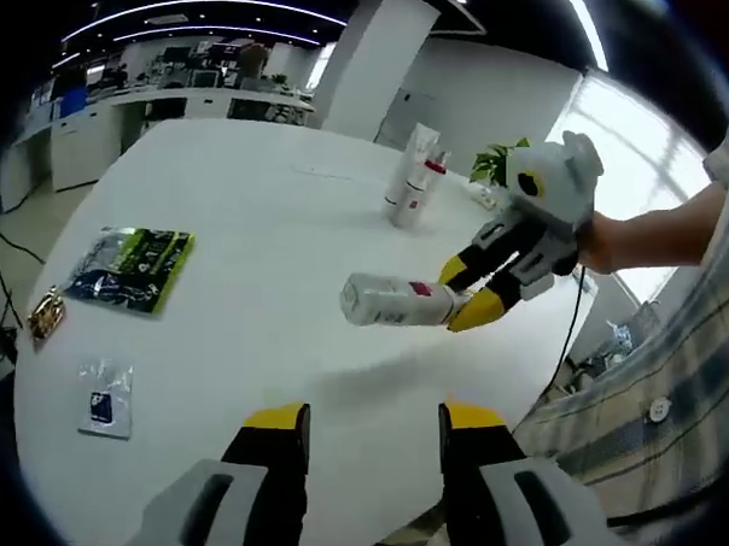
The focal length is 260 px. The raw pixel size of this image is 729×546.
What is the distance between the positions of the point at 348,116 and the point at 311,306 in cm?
283.3

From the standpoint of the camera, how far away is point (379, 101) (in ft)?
8.014

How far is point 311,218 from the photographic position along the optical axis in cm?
37.1

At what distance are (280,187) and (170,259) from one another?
0.843ft

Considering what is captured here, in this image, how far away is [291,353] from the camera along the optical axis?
197 millimetres

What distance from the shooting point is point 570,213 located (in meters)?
0.143

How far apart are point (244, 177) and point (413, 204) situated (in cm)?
30.9

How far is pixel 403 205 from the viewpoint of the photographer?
0.432 m

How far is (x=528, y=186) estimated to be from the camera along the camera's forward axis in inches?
6.36

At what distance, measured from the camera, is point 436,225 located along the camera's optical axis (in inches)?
21.34

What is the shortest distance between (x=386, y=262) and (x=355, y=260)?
0.161 feet

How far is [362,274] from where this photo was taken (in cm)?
17.1

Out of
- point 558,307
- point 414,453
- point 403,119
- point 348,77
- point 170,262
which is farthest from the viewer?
point 403,119

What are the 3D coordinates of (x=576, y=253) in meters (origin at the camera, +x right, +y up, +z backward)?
(0.173, 0.019, -0.156)

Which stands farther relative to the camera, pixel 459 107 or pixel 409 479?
pixel 459 107

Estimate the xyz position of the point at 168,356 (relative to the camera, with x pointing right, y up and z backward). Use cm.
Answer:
(-15.4, -6.1, -14.8)

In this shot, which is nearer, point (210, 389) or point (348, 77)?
point (210, 389)

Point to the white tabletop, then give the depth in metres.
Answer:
[227,297], 0.213 metres
